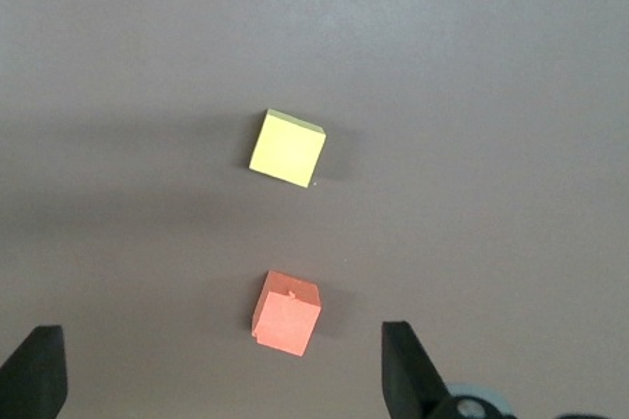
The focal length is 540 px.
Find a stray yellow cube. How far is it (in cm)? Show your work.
Location: (290, 142)
Edge pixels: (259, 138), (317, 158)
Size in the image = sqrt((317 - 259)**2 + (158 - 138)**2) = 61 px
Actual size ~ 6.2 cm
Depth = focal length * actual size / size in the image = 540 * 6.2 / 61 = 54.9 cm
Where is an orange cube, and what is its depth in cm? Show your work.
Location: (287, 312)
Edge pixels: (275, 347), (298, 278)
Size in the image = sqrt((298 - 275)**2 + (347 - 278)**2) = 73 px
Actual size ~ 7.8 cm
Depth = focal length * actual size / size in the image = 540 * 7.8 / 73 = 57.7 cm
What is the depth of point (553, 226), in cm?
61.0
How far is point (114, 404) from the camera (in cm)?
66.2
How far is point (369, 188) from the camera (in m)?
0.61
